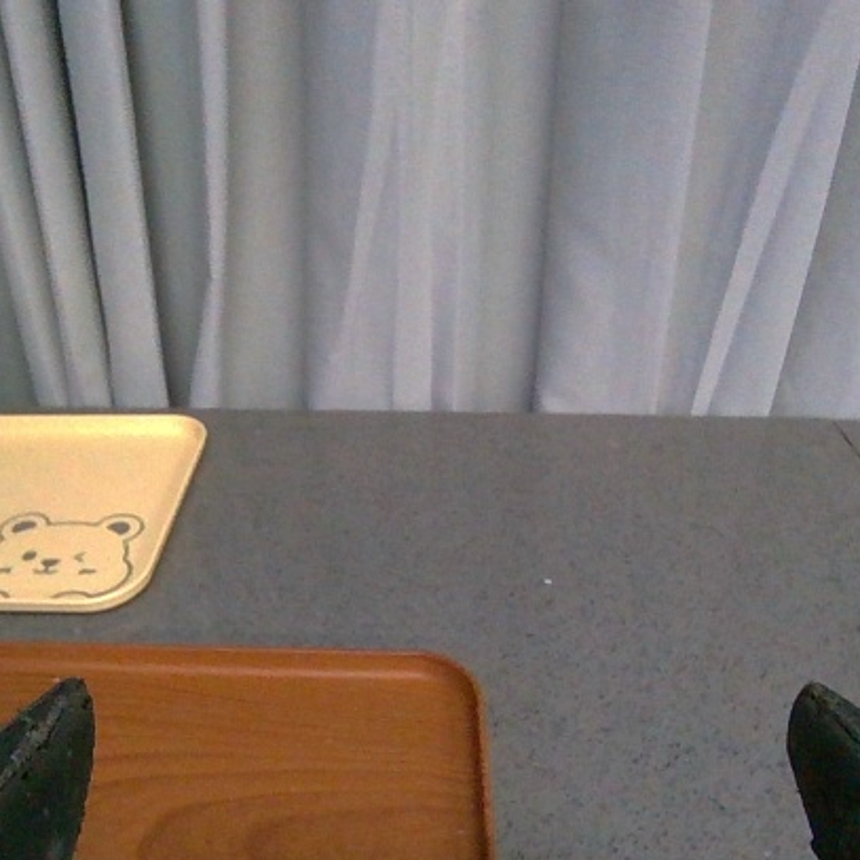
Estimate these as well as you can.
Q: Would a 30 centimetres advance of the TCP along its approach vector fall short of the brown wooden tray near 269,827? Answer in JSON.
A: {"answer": false}
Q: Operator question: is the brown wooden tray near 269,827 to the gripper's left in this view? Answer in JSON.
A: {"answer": true}
